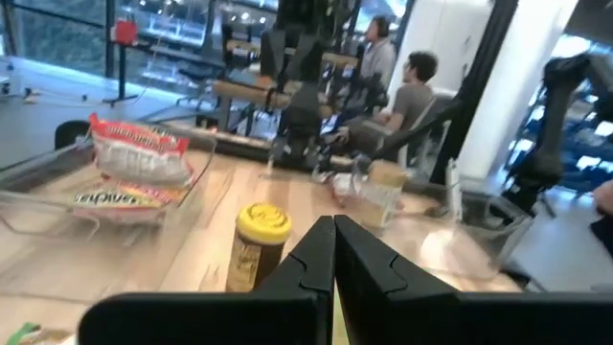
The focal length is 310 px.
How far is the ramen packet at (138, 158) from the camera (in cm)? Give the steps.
Real size: about 7.3 cm
Edge pixels: (133, 181), (146, 127)
Apparent size = sqrt((146 - 133)^2 + (181 - 127)^2) = 56 px
Distance from the camera = focal length * real size / apparent size = 310 * 7.3 / 56 = 40.4 cm
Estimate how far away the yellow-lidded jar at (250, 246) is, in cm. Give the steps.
Real size: about 4.3 cm
Edge pixels: (233, 244), (281, 252)
Apparent size = sqrt((281 - 233)^2 + (252 - 244)^2) = 49 px
Distance from the camera = focal length * real size / apparent size = 310 * 4.3 / 49 = 27.2 cm
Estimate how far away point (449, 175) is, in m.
0.73
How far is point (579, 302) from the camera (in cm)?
3.5
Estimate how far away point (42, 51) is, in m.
4.24
